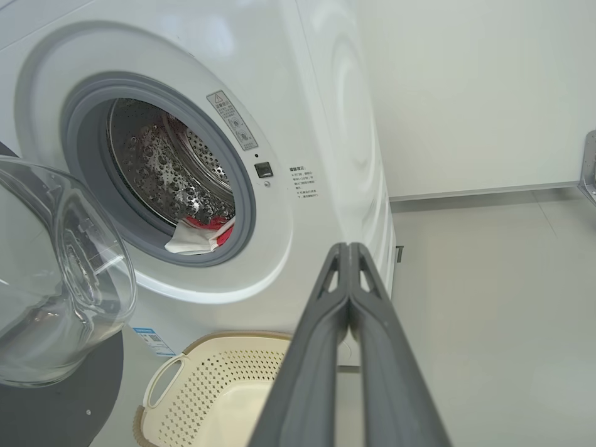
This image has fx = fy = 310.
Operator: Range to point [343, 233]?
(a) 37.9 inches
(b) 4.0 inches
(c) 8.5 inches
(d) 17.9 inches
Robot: (d)
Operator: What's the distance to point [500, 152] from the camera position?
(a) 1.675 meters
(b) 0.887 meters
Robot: (b)
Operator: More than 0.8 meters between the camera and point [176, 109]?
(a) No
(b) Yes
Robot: (a)
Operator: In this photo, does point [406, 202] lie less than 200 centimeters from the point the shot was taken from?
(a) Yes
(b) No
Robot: (a)
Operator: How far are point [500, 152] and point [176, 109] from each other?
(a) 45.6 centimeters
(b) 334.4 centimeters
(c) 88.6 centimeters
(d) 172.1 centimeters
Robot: (c)
